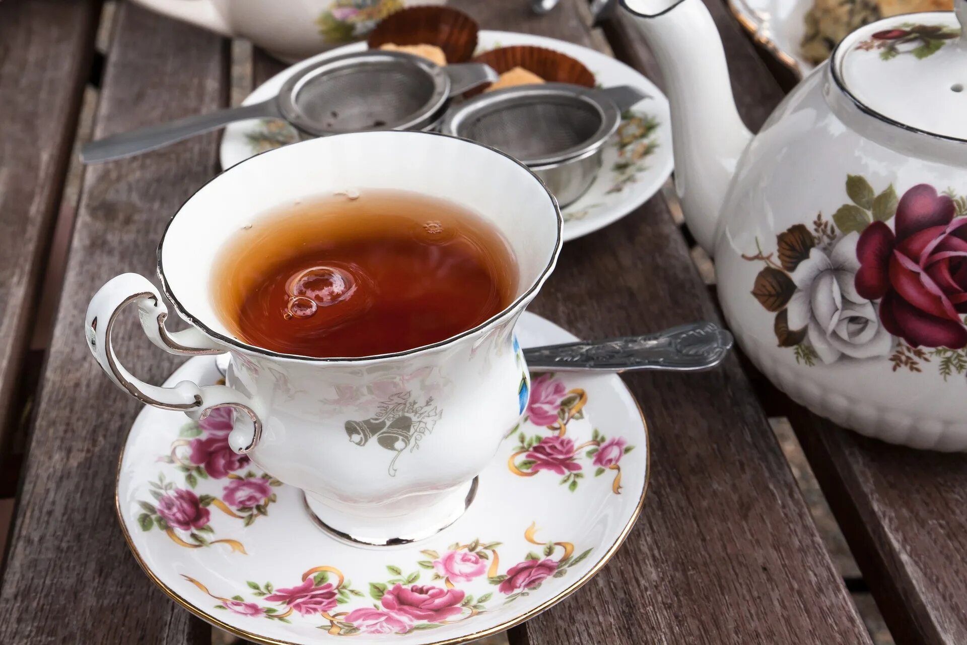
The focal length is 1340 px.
(1) How far into the scene is the second tea strainer at x=327, y=103, counting from the camera? (in cm) Leave out the unit.
Solution: 45.7
(2) Estimate the distance that separates the second tea strainer at x=327, y=103 and the teacup foot at x=392, y=517. (in cm) Leave out the unit.
Solution: 18.8
(3) In this picture, how far from the camera is the teacup foot? (in cm) Leave out the unit.
Solution: 31.7
(4) I need to know which of the white teacup at x=352, y=406 and the white plate with floral rim at x=619, y=162 is farther from the camera.
Solution: white plate with floral rim
(5) From the camera, how far is the brown paper cupcake liner at x=537, y=65? (in cm) Leave out the unit.
Solution: 47.3
